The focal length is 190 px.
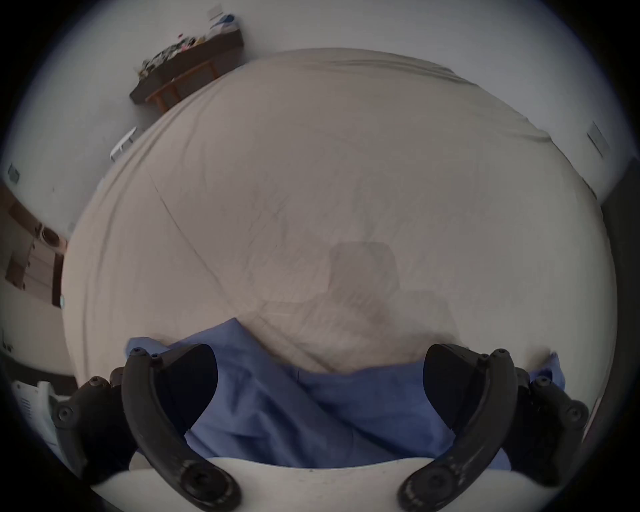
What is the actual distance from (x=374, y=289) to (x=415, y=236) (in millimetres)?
66

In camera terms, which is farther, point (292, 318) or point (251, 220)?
point (251, 220)

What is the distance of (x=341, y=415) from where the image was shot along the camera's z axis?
0.377 ft

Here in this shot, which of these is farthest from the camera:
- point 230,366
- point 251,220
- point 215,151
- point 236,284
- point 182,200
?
point 215,151

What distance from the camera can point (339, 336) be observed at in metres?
0.138

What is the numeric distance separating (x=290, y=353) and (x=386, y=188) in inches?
7.20

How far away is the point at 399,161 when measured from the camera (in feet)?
0.658

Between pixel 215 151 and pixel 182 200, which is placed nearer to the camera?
pixel 182 200

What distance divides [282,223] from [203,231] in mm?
97

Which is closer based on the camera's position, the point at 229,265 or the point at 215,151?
the point at 229,265

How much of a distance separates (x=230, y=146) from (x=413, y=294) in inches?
12.54

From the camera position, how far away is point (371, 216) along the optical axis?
6.89 inches

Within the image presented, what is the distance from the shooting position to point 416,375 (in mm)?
116

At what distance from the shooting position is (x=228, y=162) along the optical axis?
230mm

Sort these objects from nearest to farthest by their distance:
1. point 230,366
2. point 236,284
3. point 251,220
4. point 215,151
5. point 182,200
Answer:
1. point 230,366
2. point 236,284
3. point 251,220
4. point 182,200
5. point 215,151

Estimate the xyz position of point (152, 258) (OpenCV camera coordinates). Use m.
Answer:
(-0.217, 0.003, 0.183)

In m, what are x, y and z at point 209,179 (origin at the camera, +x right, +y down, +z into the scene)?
(-0.153, -0.106, 0.221)

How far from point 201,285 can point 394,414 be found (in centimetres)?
20.8

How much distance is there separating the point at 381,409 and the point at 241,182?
0.273 meters

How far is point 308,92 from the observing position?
0.302 meters

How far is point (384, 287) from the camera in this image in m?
0.149

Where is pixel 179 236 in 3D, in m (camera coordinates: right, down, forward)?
(-0.171, -0.024, 0.190)

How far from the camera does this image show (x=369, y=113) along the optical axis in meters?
0.248
